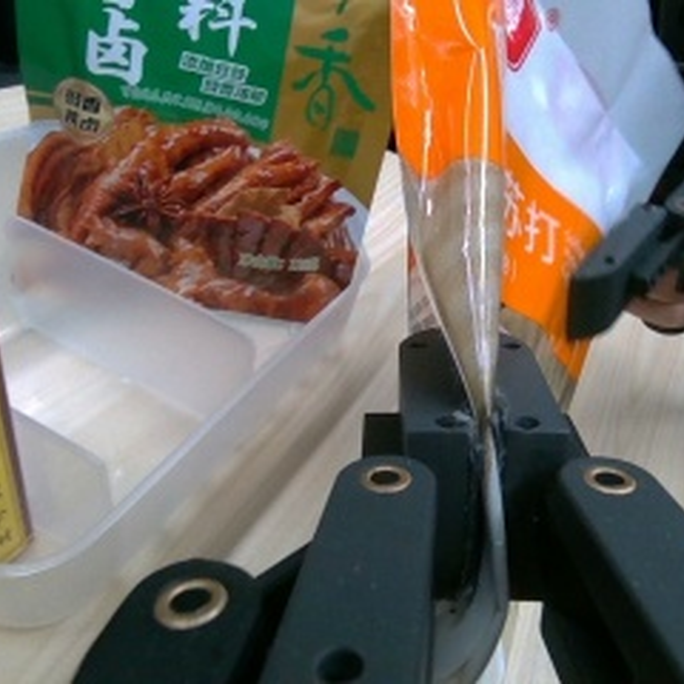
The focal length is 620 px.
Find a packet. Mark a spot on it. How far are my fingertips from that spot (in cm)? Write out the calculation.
Where the fingertips would meet: pixel (460, 377), depth ≈ 11.2 cm
Packet: pixel (200, 172), depth ≈ 27.5 cm
Ahead = object depth − fingertip depth = 27.5 − 11.2 = 16.3 cm
Right of the fingertips ≈ -10.0 cm
Down from the fingertips ≈ -8.2 cm
Distance = √(ahead² + right² + down²) = √(16.3² + (-10.0)² + (-8.2)²) = 20.8 cm
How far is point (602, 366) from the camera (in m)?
0.394
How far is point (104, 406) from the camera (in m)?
0.274
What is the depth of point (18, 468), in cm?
18.8
